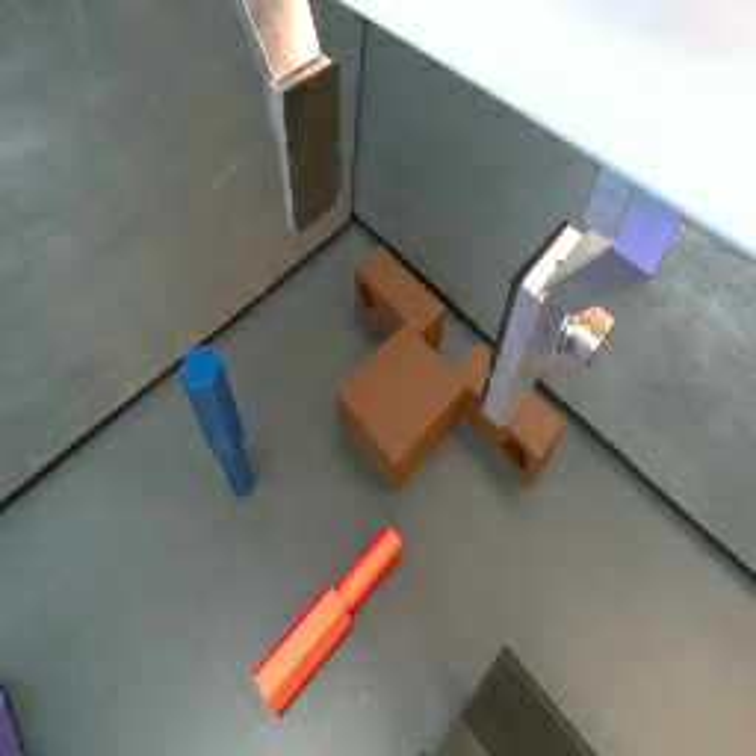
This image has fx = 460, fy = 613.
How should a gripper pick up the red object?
Close the fingers across the flat sides of its thicker section and lift gently.
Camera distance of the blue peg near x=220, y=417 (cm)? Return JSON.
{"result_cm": 25.0}
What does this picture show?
A robot gripper's metal fingers hang over a grey surface in a walled corner, with a brown block-like part and two coloured pegs below.
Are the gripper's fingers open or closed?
Open, spread apart
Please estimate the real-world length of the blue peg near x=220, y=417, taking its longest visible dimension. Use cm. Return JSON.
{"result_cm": 9.6}
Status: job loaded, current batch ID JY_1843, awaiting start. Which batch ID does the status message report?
The batch ID is JY_1843.
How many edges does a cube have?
A cube has 12 edges.
